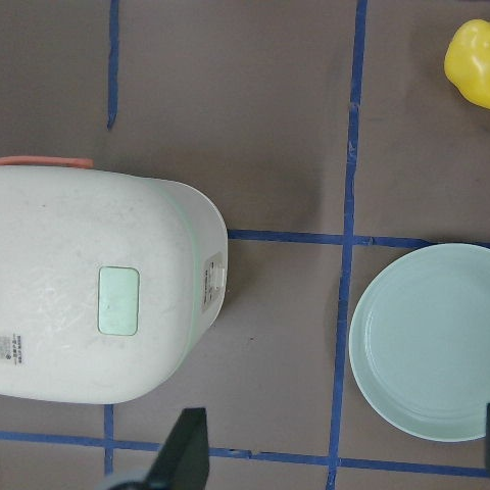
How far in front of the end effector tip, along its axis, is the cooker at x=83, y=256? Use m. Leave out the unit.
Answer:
0.153
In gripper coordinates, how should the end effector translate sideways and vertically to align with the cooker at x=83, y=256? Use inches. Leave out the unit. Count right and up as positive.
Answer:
-6.3, 1.3
